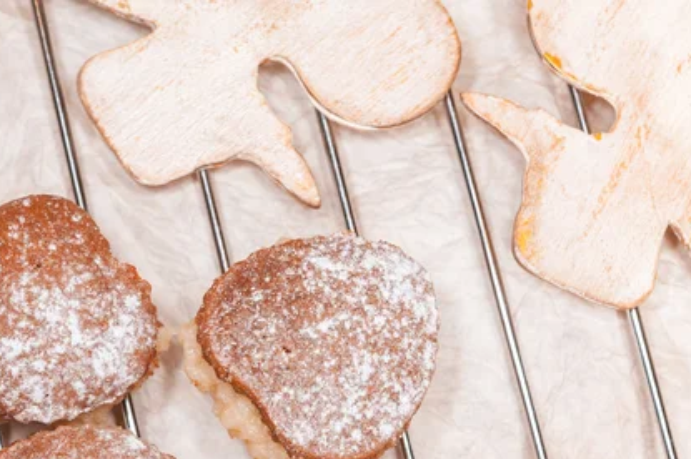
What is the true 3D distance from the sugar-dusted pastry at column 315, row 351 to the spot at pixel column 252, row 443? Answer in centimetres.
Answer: 2.9 centimetres
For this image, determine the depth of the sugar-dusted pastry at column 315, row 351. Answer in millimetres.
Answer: 427 millimetres
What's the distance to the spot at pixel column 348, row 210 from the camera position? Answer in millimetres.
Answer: 456 millimetres
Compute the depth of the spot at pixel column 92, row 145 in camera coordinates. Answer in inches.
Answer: 18.0 inches
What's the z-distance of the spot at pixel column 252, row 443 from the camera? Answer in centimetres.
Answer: 43.7 centimetres
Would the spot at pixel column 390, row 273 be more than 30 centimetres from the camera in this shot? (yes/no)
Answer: Yes
